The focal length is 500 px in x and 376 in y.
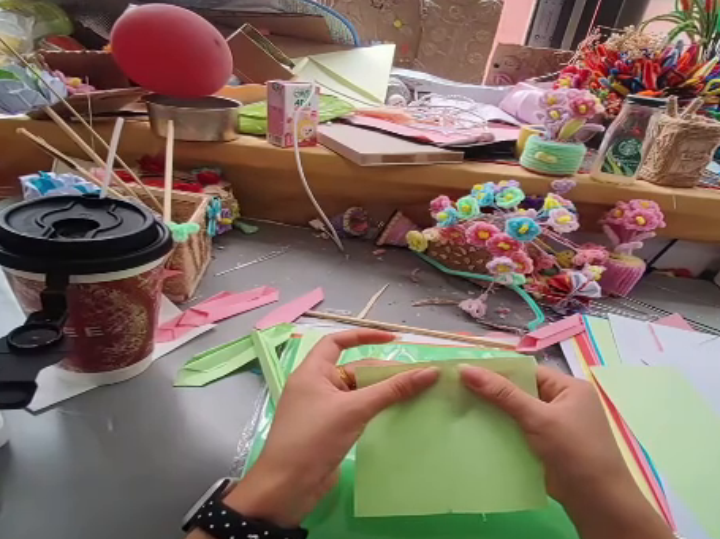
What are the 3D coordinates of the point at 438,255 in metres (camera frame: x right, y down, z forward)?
(0.096, -0.021, 0.584)

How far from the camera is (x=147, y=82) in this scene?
58.9 centimetres

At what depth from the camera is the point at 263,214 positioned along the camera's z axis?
67.3cm

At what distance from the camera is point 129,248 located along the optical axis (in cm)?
30.2

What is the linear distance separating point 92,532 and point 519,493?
221 mm

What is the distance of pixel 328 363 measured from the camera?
0.288 meters

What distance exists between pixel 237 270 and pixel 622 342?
393mm

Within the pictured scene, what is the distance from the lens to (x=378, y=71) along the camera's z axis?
0.880 metres

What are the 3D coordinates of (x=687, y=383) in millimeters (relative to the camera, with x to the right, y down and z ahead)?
(282, 131, 391)

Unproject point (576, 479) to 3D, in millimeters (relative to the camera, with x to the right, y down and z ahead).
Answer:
(107, 137, 230)

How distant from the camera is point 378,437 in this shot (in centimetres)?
27.3

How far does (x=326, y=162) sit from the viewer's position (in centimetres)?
58.6

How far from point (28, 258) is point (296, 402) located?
164 millimetres

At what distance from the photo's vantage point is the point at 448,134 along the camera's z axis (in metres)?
0.694

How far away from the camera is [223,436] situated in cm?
33.5

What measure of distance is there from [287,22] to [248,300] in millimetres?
725

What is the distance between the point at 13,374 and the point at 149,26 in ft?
1.591
